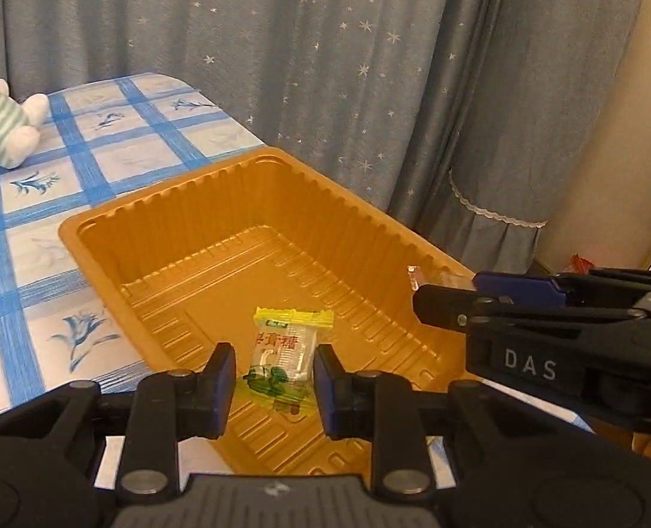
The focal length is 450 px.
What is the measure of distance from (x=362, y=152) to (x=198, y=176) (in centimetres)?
88.8

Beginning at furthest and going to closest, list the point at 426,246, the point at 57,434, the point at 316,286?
the point at 316,286 → the point at 426,246 → the point at 57,434

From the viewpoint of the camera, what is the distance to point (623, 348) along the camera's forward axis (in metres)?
0.105

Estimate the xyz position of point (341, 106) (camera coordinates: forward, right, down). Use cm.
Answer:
(109.8, 4.7, -40.0)

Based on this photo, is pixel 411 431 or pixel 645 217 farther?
pixel 645 217

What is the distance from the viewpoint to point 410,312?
1.127 feet

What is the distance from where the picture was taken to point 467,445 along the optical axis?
81mm

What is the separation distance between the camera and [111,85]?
0.615 meters

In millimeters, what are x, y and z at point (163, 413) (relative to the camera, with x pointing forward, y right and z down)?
(81, -31, 30)

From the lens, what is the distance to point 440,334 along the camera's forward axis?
12.98 inches

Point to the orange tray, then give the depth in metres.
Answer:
[90, 234], 0.291 metres

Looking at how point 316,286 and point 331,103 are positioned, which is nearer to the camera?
point 316,286

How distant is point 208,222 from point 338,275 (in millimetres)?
119

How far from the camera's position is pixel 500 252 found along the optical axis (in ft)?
4.383

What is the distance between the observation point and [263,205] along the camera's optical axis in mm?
406

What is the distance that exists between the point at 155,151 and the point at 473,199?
1.013 meters

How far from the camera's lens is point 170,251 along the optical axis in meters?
0.349

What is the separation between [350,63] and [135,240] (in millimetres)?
868
